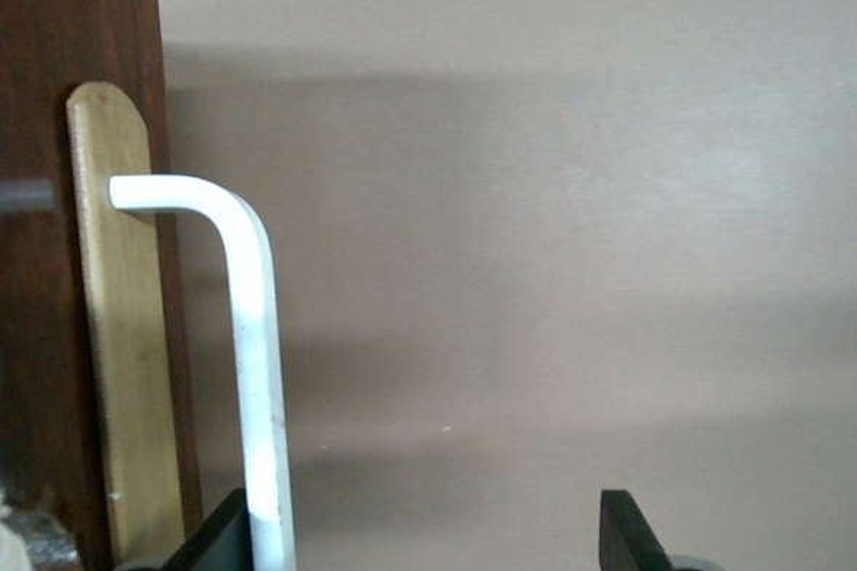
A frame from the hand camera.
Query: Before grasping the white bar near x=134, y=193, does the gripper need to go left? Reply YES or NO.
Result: YES
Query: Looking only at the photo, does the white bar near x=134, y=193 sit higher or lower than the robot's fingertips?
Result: higher
